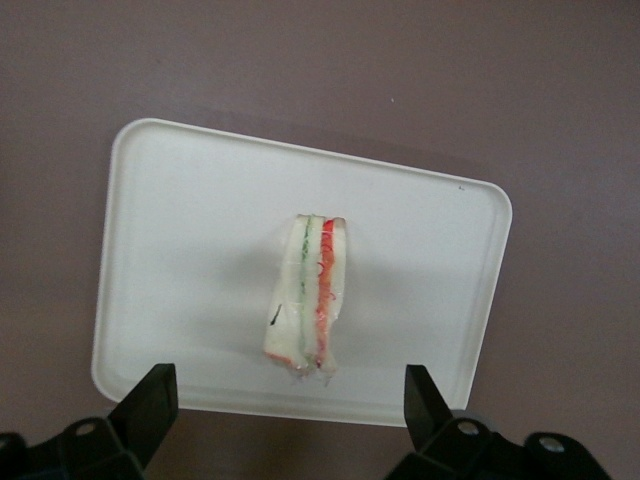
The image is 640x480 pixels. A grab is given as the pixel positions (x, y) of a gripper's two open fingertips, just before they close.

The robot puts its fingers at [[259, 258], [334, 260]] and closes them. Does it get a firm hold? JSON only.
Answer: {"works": false, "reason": "finger_hits_object"}

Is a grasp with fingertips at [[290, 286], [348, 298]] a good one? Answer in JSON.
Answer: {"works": true}

